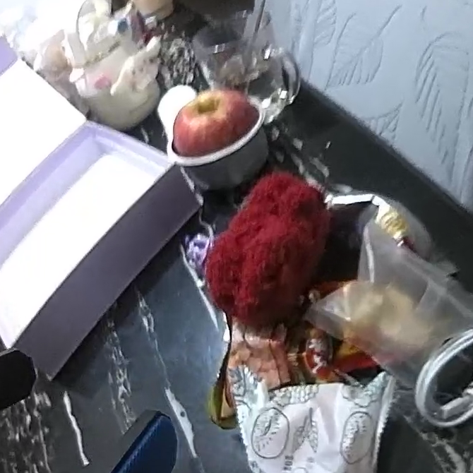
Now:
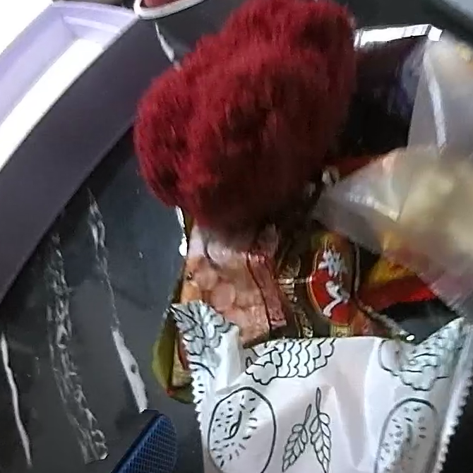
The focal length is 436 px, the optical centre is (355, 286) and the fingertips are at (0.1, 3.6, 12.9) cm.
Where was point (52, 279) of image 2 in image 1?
[111, 352]
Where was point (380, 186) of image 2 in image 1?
[341, 303]
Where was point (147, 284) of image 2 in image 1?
[189, 359]
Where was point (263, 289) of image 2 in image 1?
[277, 360]
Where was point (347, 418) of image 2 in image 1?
[326, 423]
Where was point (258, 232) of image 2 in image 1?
[274, 328]
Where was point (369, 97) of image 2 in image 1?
[337, 237]
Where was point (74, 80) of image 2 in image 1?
[127, 209]
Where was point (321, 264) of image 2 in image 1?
[310, 345]
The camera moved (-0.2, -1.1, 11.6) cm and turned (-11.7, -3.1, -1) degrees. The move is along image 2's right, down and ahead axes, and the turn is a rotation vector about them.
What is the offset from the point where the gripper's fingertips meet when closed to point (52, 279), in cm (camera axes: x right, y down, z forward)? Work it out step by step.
Same point in image 1: (111, 352)
Lens distortion: too large to triangulate
Depth by eye ≈ 22.2 cm
Right of the camera ≈ -18.7 cm
Down from the camera ≈ -0.4 cm
From the fingertips = (right, down, depth) − fingertips = (-18.7, -0.4, 22.2) − (0.1, 3.6, 12.9) = (-18.8, -4.0, 9.3) cm
Between the fingers? no
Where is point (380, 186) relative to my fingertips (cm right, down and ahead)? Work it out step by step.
Same point in image 1: (341, 303)
Lens distortion: small
Corrected for the turn = (341, 303) rotated by (11.7, 3.1, 1) degrees = (365, 213)
Disparity in y = 213 − 186 = 27 px
Pixels from centre = 213 − 286 = -73 px
Depth = (focal length × move down − pixels from centre × move ahead) / disparity = (436 × (-1.1) − (-73) × 11.6) / 27 = (-479.6 − (-846.8)) / 27 = 367.2 / 27 = 13.6 cm
Right of the camera = (x − centre x) × depth / focal length = (380 − 355) × 13.6 / 436 = 0.8 cm
Down from the camera = (y − centre y) × depth / focal length = (186 − 286) × 13.6 / 436 = -3.1 cm
From the fingertips = (right, down, depth) − fingertips = (0.8, -3.1, 13.6) − (0.1, 3.6, 12.9) = (0.7, -6.7, 0.7) cm
Between the fingers? no
